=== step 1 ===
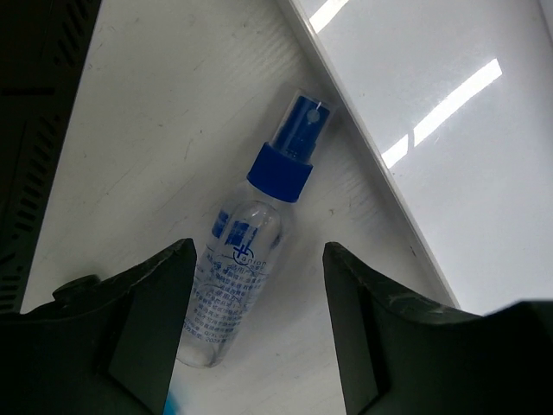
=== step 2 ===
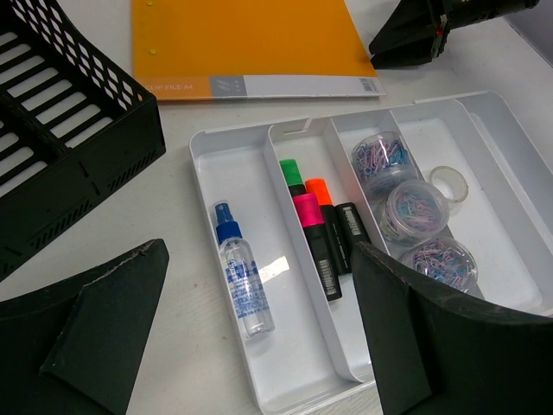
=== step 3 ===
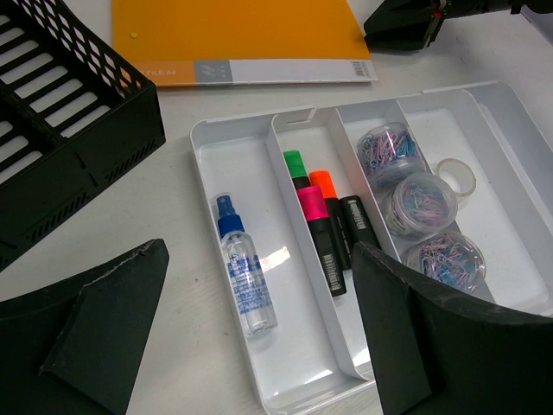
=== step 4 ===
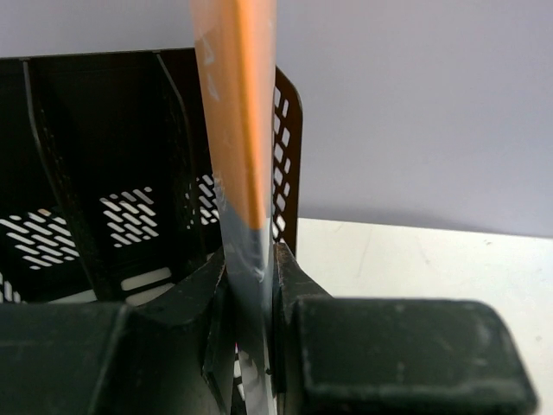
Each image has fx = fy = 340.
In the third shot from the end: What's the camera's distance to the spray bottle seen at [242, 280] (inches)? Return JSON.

{"answer_in": 11.9}

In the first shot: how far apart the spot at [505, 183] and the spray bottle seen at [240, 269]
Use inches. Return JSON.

{"answer_in": 4.7}

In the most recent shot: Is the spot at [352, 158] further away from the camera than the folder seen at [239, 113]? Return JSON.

{"answer": true}

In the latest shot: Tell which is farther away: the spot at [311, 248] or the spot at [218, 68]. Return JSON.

{"answer": "spot at [311, 248]"}

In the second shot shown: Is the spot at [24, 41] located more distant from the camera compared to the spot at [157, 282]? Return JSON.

{"answer": true}

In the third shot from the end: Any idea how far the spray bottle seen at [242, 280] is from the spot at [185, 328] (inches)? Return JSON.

{"answer_in": 2.7}

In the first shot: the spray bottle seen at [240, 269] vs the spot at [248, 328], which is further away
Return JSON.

{"answer": "spot at [248, 328]"}

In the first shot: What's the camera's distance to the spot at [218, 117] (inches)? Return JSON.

{"answer_in": 5.8}

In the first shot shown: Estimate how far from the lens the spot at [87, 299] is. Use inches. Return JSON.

{"answer_in": 3.2}

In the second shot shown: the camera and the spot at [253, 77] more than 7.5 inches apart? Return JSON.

{"answer": true}

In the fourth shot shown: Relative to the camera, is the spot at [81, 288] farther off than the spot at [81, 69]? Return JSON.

{"answer": true}

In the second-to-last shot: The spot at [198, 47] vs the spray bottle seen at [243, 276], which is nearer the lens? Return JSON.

{"answer": "spray bottle seen at [243, 276]"}

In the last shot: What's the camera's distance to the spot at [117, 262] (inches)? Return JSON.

{"answer_in": 15.1}

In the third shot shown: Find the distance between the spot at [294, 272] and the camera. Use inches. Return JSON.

{"answer_in": 13.0}

